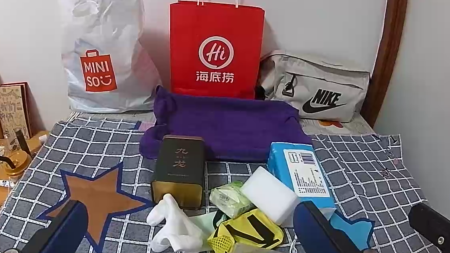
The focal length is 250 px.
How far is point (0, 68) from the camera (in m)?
0.71
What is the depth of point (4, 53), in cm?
67.8
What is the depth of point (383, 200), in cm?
38.8
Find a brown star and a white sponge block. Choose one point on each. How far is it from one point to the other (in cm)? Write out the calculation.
Brown star: at (100, 193), depth ≈ 40.2 cm
White sponge block: at (269, 194), depth ≈ 32.7 cm
Offset in the image plane ≈ 27.0 cm
Depth offset = 40.2 − 32.7 = 7.5 cm
Distance = √(offset in the image plane² + depth offset²) = √(27.0² + 7.5²) = 28.0 cm
